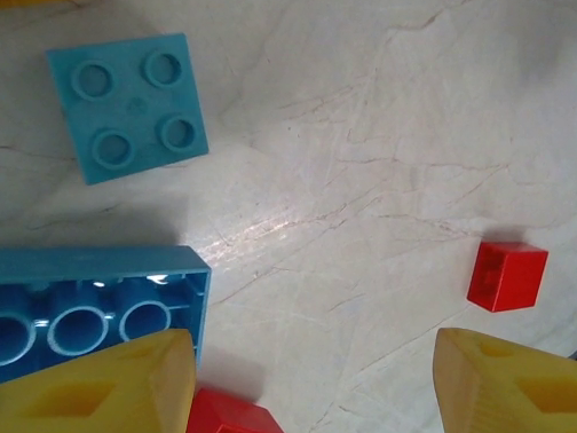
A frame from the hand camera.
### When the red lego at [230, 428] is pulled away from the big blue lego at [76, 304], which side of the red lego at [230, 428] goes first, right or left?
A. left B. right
B

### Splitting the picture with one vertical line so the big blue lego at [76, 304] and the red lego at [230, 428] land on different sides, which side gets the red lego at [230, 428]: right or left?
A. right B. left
A

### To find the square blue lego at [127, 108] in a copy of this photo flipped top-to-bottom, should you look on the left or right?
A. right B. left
B

